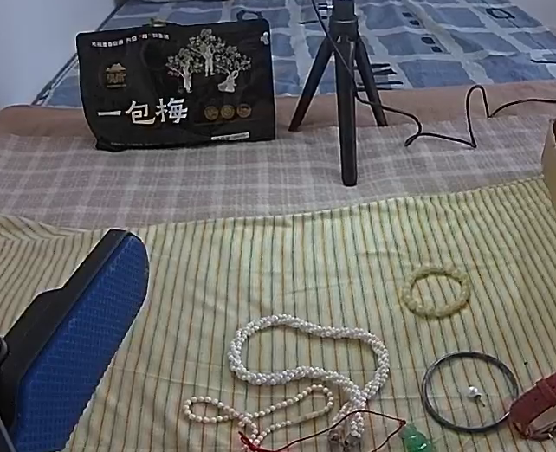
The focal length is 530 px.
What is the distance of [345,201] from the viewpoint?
54.0 centimetres

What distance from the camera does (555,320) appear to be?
0.39m

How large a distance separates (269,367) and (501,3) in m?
1.15

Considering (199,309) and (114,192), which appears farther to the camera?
(114,192)

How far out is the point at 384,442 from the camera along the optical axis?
1.081ft

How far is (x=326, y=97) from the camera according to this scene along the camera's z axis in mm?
727

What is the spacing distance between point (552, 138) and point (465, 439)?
32.4cm

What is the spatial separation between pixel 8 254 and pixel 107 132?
0.688 feet

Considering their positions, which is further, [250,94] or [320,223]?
[250,94]

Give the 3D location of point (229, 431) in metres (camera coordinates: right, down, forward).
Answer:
(-0.036, 0.144, 0.350)

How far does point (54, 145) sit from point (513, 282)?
1.817 feet

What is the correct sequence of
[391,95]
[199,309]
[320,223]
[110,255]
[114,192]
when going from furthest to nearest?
[391,95] → [114,192] → [320,223] → [199,309] → [110,255]

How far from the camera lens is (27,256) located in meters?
0.48

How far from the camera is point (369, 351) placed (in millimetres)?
396

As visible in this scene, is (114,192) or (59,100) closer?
(114,192)

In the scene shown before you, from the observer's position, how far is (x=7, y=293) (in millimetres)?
441

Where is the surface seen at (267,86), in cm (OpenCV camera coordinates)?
(-1.4, -16.3, 61.2)

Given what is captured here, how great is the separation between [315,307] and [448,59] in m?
0.62

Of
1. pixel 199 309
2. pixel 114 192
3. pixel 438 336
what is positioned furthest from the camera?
pixel 114 192

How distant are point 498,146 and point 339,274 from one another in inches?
11.42

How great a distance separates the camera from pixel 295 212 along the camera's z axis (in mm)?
535

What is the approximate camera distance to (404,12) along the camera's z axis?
3.573 ft

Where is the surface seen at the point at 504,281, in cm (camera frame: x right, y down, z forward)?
(19.1, 5.5, 43.2)
